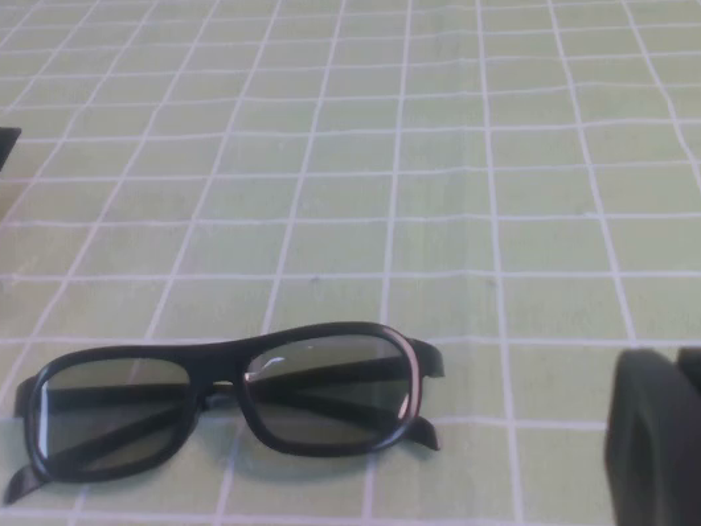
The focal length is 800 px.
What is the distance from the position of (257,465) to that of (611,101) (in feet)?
0.96

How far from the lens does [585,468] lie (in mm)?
267

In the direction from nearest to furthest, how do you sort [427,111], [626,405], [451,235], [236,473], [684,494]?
[684,494] < [626,405] < [236,473] < [451,235] < [427,111]

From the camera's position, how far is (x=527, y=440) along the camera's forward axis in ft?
0.91

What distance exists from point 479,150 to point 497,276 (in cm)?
10.2

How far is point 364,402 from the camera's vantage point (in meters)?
0.29

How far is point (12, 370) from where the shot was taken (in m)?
0.32

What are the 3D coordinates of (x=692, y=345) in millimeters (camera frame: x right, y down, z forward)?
(130, 31, 303)

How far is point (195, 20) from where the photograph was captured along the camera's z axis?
0.57 m

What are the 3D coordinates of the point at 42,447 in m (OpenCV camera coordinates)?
(-0.109, 0.065, 0.289)

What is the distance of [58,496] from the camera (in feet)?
0.91

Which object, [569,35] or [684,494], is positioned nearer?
[684,494]

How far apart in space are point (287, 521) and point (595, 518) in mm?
98

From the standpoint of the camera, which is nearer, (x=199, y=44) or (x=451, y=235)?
(x=451, y=235)

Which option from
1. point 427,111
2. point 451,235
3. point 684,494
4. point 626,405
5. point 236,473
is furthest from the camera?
point 427,111

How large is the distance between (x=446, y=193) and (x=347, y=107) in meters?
0.10

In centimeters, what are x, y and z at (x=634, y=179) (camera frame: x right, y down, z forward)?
(13.7, -4.1, 38.6)

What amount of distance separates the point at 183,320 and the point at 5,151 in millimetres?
104

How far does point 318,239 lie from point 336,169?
0.190 feet

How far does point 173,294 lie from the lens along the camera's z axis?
0.35 meters

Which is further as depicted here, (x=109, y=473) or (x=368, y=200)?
(x=368, y=200)

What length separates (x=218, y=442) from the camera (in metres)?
0.29

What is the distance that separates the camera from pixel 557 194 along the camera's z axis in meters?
0.38
